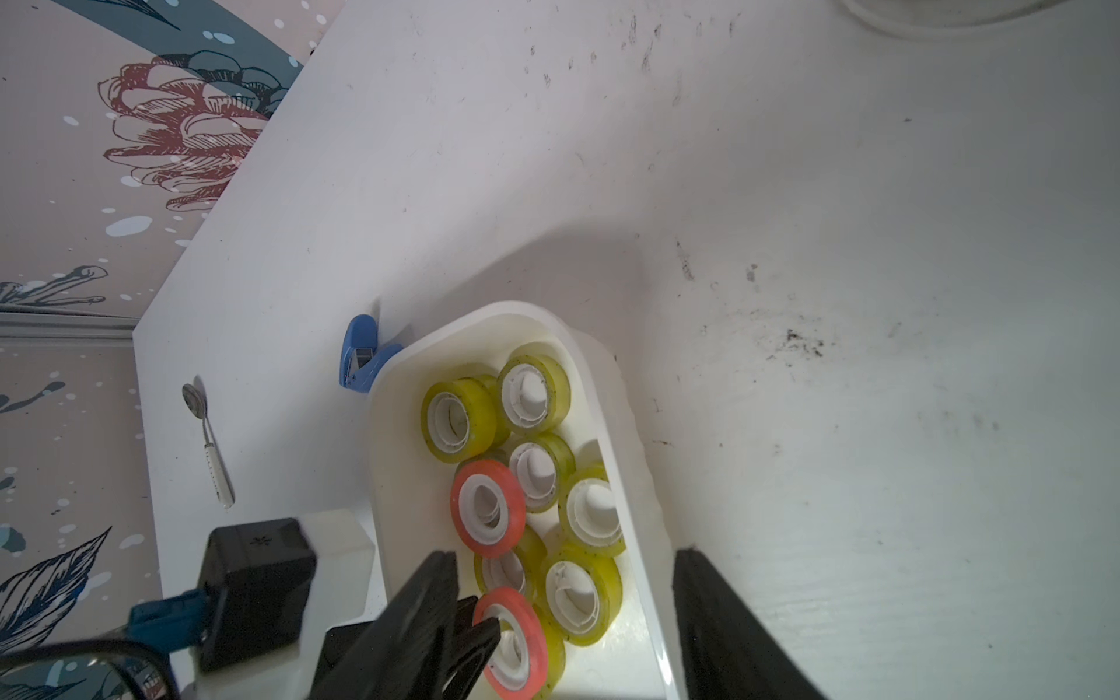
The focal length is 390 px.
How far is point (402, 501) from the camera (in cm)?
24.5
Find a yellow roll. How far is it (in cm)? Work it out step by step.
Position in the image: (581, 577)
Edges: (561, 631), (595, 555)
Size in the image = sqrt((595 - 561)^2 + (631 - 555)^2) = 83 px
Real size ≈ 4.5 cm
Distance = focal length * real size / size in the image = 390 * 4.5 / 83 = 21.1 cm
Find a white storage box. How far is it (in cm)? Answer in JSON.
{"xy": [627, 667], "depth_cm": 22.0}
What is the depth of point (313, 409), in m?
0.389
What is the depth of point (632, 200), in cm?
22.5
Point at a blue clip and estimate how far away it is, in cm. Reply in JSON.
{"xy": [363, 358], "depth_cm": 33.0}
